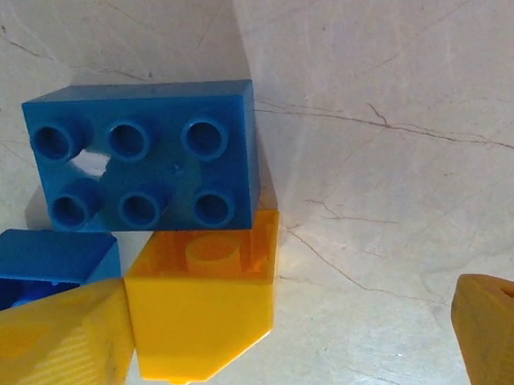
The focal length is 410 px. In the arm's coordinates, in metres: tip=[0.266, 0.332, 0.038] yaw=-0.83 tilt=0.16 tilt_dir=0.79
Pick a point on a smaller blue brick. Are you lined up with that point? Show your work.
Smaller blue brick: pixel (36, 269)
Spot straight below the gripper: (295, 243)
Error right in the picture ≈ -0.062 m
Error up in the picture ≈ 0.004 m
Picture right, in the arm's axes = (cos(yaw), sin(yaw)) = (cos(-0.83), sin(-0.83)) = (0.675, -0.738)
Picture up, in the arm's axes = (-sin(yaw), cos(yaw)) = (0.738, 0.675)
Move = error right × picture right + error up × picture up = -0.062 × (0.675, -0.738) + 0.004 × (0.738, 0.675) = (-0.039, 0.048) m
Target = tip + move = (0.266, 0.332) + (-0.039, 0.048) = (0.227, 0.380) m
Length of the move = √((-0.039)² + 0.048²) = 0.062 m
Lined up (within 0.02 m)? 0.062 ≥ 0.02, so no
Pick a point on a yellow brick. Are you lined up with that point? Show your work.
Yellow brick: pixel (203, 305)
Spot straight below the gripper: (295, 243)
Error right in the picture ≈ -0.019 m
Error up in the picture ≈ 0.005 m (measured in the arm's xy plane; from this camera angle, the point appears below the landing spot)
Picture right, in the arm's axes = (cos(yaw), sin(yaw)) = (cos(-0.83), sin(-0.83)) = (0.675, -0.738)
Picture up, in the arm's axes = (-sin(yaw), cos(yaw)) = (0.738, 0.675)
Move = error right × picture right + error up × picture up = -0.019 × (0.675, -0.738) + 0.005 × (0.738, 0.675) = (-0.009, 0.017) m
Target = tip + move = (0.266, 0.332) + (-0.009, 0.017) = (0.257, 0.349) m
Length of the move = √((-0.009)² + 0.017²) = 0.019 m
Lined up (within 0.02 m)? 0.019 < 0.02, so yes
